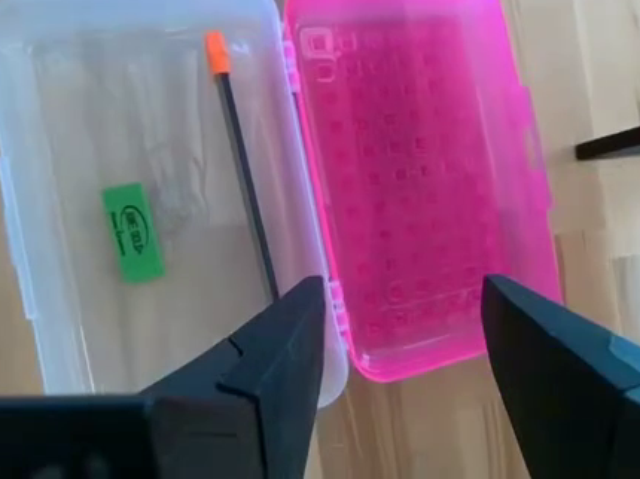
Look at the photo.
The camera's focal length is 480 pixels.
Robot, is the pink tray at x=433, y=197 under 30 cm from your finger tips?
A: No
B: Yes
B
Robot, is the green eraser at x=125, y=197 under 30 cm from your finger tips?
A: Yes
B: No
A
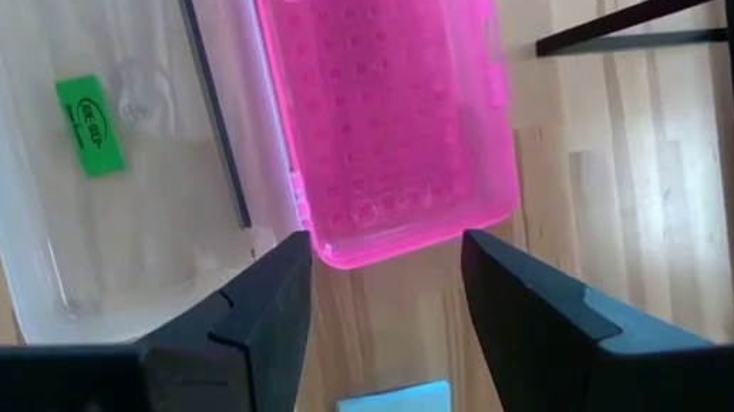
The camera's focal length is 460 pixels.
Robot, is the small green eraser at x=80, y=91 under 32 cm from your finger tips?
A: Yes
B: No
A
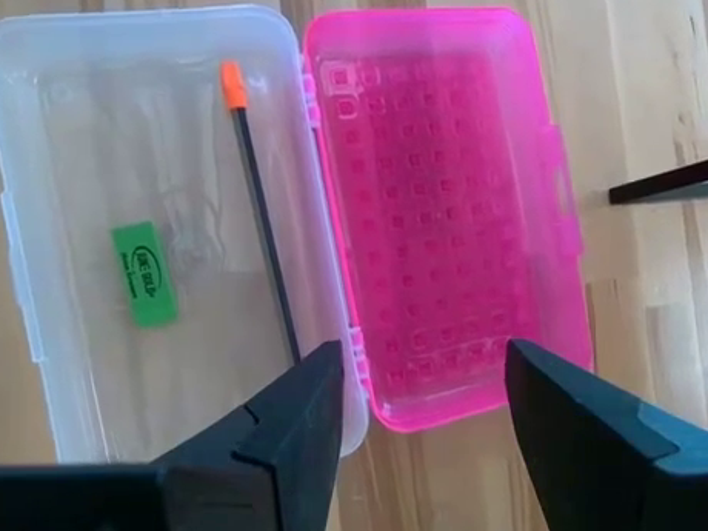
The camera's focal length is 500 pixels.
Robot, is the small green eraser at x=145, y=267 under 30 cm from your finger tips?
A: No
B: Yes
B
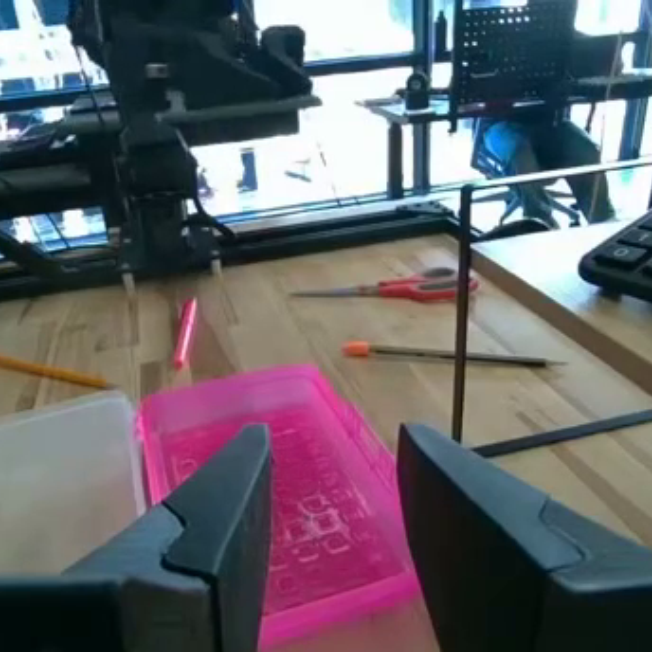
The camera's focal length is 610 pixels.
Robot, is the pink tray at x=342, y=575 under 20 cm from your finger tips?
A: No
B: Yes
A
